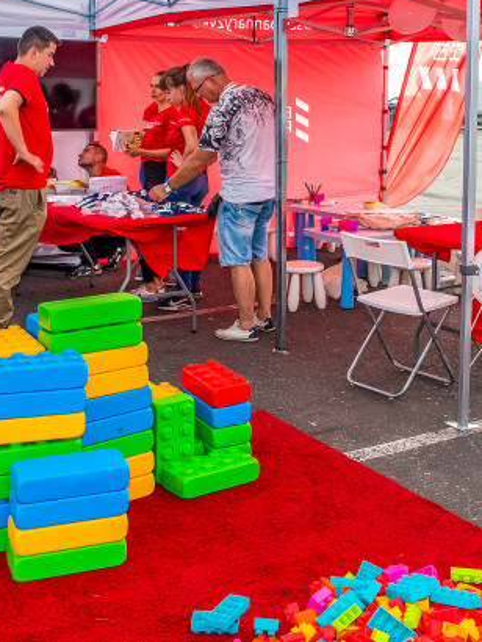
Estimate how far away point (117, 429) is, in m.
3.344
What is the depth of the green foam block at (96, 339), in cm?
329.1
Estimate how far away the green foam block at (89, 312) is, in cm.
328.5
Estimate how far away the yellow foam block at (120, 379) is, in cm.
332.8
